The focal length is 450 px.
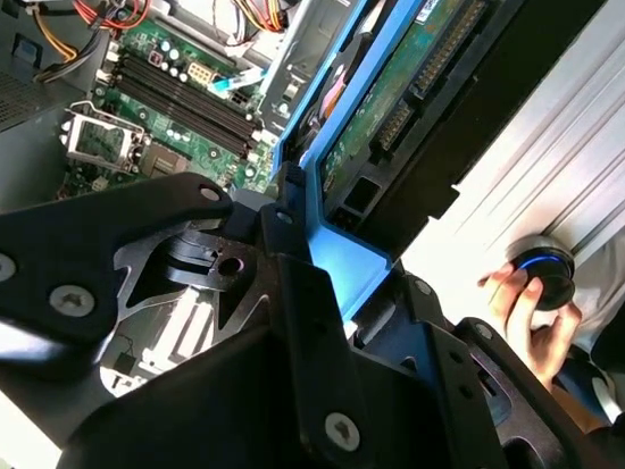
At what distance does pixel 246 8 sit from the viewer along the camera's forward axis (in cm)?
31.9

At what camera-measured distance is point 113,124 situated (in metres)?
0.416

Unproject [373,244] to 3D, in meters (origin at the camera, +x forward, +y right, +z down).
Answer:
(0.131, 0.018, 0.003)

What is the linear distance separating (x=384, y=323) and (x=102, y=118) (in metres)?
0.382

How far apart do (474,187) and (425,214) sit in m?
0.356

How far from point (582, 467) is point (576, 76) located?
1.305ft

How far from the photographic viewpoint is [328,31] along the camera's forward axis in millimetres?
388

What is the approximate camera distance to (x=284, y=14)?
0.350 m

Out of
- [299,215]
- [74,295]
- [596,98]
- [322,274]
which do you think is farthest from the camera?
[596,98]

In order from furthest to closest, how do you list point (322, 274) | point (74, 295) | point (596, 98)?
point (596, 98)
point (322, 274)
point (74, 295)

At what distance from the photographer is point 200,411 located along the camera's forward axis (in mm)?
64

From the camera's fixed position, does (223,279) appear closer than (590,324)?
Yes

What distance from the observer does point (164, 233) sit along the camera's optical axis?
9.5 cm

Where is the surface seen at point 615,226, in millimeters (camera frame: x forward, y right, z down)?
(455, 302, -8)

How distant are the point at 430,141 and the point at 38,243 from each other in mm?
88

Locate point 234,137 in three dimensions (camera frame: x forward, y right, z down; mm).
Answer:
(421, -73, -91)

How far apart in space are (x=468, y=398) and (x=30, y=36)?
0.481 meters

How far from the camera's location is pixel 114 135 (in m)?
0.432

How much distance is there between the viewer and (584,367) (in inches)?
34.28

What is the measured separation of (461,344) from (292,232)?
4.8cm

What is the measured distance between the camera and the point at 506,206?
458 millimetres

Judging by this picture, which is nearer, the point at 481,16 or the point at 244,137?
the point at 481,16

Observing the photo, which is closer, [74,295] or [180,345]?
[74,295]
